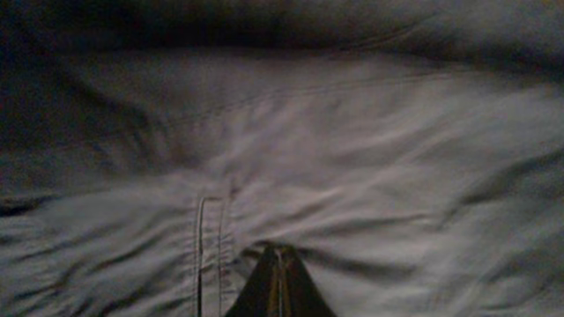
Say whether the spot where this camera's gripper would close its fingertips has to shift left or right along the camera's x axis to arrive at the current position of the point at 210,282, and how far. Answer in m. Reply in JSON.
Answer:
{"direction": "left", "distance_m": 0.038}

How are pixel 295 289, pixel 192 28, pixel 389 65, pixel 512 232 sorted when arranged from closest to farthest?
pixel 295 289 → pixel 192 28 → pixel 389 65 → pixel 512 232

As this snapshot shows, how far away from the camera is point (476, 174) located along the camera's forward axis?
0.182 metres

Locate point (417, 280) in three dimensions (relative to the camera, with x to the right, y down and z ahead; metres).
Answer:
(0.088, 0.080, 0.187)

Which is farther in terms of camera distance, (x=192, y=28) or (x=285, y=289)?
(x=192, y=28)

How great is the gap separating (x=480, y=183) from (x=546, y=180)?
0.197 feet

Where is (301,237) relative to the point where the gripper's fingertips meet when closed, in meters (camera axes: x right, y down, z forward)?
(0.011, 0.011, 0.067)

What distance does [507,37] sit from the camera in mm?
152

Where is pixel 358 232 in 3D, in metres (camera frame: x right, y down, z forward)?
(0.044, 0.044, 0.171)

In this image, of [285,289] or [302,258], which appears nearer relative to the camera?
[285,289]

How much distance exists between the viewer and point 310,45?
0.129m

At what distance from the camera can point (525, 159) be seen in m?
0.191

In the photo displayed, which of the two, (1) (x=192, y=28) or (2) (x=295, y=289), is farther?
(1) (x=192, y=28)

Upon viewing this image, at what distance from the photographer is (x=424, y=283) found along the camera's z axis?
18.9 centimetres

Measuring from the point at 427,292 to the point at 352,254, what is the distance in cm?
6.7

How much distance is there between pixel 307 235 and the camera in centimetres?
16.3

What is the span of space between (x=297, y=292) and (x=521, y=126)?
0.643 feet

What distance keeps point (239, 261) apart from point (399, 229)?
0.327ft

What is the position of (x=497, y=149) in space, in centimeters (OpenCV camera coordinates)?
(13.7, -0.6, 18.2)

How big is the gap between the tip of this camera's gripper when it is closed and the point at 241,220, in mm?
63

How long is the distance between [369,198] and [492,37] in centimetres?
10.8

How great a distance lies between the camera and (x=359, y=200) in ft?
0.552

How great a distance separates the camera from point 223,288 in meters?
0.152

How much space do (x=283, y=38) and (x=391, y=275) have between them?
0.155m

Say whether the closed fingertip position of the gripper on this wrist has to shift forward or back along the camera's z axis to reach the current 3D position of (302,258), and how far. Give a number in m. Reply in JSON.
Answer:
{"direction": "forward", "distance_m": 0.069}

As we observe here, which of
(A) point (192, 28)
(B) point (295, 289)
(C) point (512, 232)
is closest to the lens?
(B) point (295, 289)

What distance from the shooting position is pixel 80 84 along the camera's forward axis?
113mm
